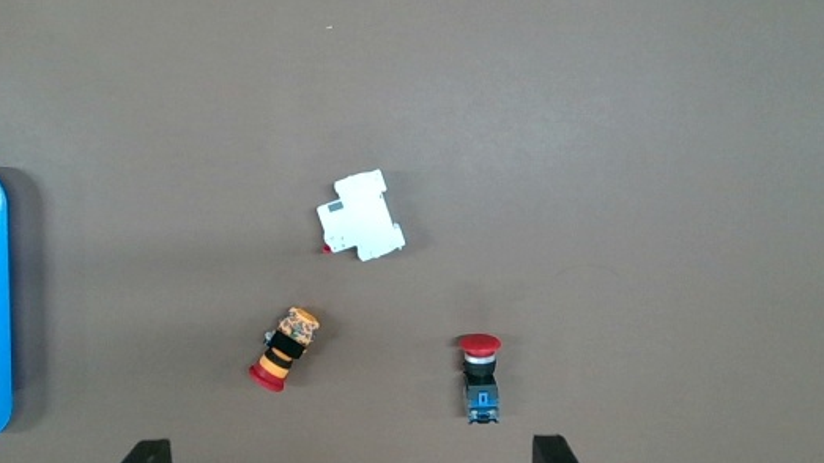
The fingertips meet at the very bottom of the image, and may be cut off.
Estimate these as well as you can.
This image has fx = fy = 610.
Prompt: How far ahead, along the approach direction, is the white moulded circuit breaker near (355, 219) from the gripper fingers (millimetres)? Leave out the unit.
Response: 395

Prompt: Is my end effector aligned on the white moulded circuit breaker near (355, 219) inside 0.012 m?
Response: No.

